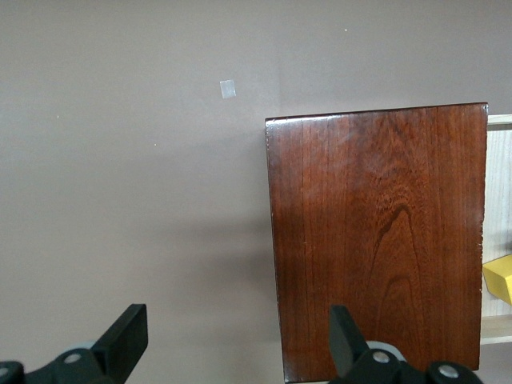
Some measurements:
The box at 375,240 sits 0.26 meters from the gripper's fingertips.
